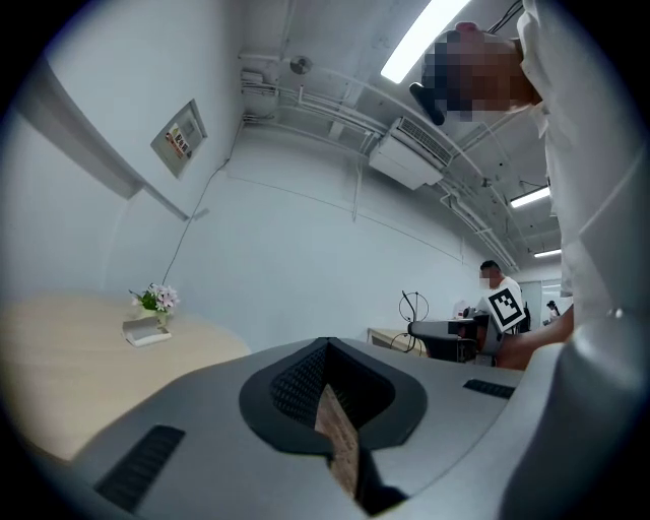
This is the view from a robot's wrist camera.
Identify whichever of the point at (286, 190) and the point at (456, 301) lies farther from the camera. The point at (456, 301)
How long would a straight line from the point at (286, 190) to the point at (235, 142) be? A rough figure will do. 1.1m
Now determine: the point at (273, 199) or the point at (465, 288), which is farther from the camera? The point at (465, 288)
